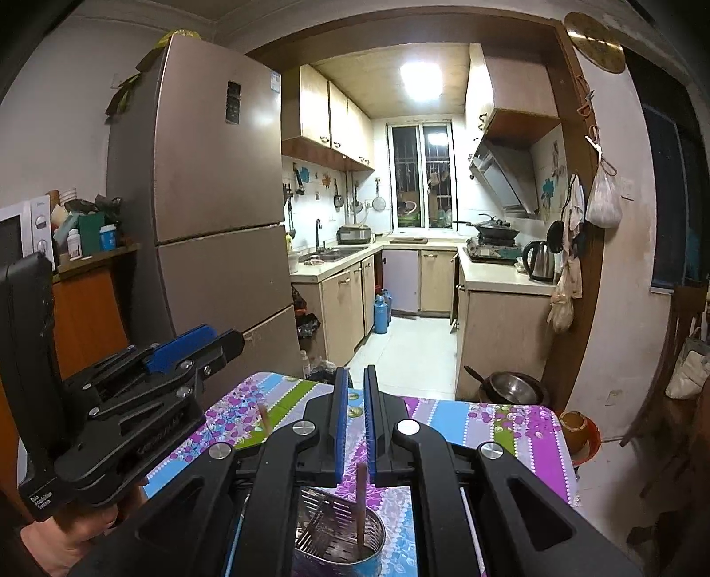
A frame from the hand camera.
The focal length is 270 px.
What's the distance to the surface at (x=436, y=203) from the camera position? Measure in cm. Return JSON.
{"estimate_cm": 302.7}
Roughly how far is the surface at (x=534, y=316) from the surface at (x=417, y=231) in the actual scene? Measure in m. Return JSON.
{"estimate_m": 2.177}
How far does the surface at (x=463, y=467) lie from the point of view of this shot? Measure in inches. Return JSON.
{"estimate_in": 2.6}
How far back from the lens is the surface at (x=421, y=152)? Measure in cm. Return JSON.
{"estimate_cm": 284.0}
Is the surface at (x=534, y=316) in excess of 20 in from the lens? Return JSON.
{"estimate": true}
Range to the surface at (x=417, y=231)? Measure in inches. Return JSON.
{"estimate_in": 123.2}
